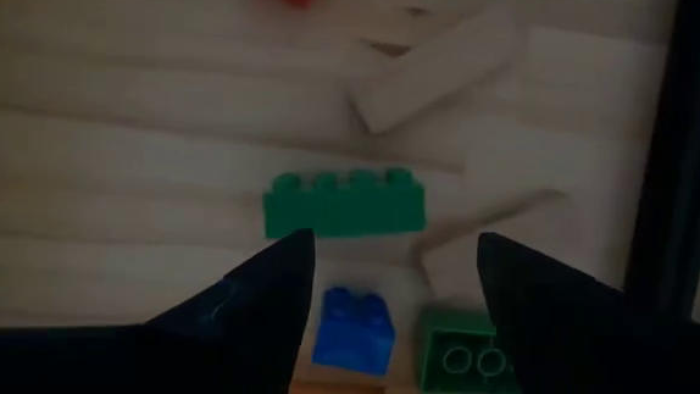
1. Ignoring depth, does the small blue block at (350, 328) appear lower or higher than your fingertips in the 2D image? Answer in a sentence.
In the 2D image, the small blue block at (350, 328) appears lower than the fingertips.
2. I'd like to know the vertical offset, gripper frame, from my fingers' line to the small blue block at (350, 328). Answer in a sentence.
Shift 6.2 centimetres down to line up.
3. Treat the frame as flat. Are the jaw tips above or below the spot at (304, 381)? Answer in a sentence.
The jaw tips appear above the spot at (304, 381) in the frame.
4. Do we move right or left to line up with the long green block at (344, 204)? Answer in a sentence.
Pretty sure it's left.
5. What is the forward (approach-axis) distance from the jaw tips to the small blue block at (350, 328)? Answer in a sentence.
It's 3.6 centimetres.
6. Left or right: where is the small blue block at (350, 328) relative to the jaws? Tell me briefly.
Left, no doubt.
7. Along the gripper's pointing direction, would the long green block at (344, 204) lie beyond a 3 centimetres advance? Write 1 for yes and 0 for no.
1
